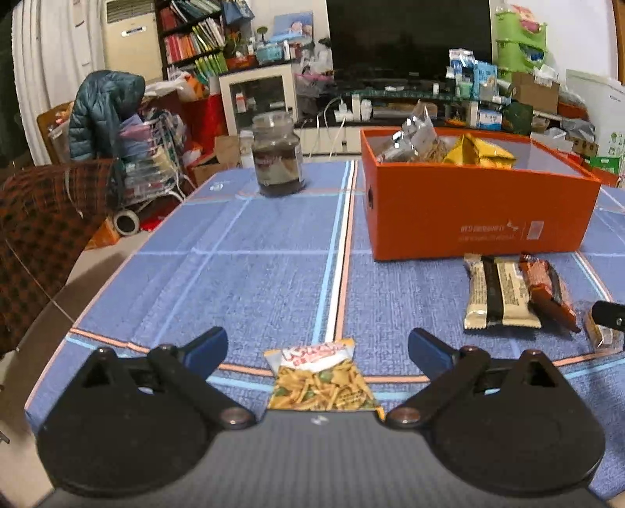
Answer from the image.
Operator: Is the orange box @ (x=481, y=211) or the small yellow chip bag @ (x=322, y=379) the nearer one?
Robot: The small yellow chip bag.
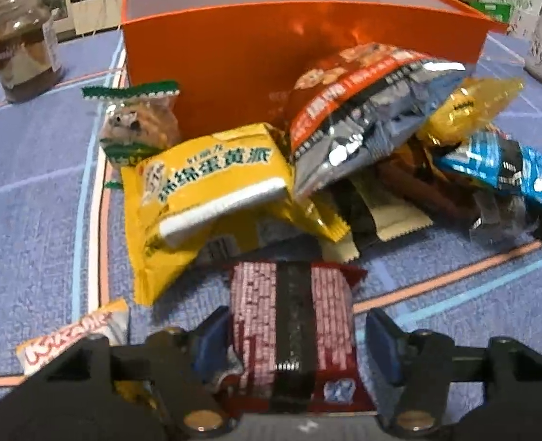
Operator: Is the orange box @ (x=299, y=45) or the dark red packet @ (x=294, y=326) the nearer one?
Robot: The dark red packet.
